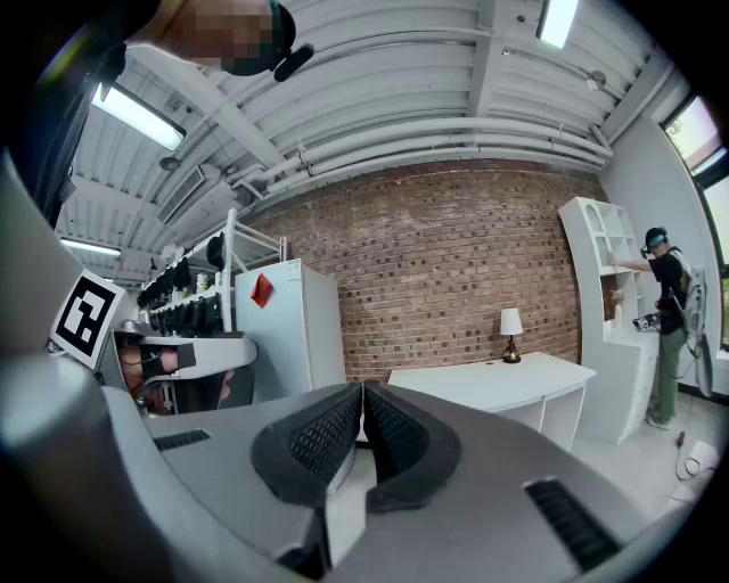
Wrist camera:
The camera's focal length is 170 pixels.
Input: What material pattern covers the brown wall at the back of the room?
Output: Brick
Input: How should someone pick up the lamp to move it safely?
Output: Unplug it and hold the base.
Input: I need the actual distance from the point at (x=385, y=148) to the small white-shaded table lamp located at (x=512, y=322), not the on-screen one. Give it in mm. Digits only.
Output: 1628
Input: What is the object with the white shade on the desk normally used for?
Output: It is used to give light.
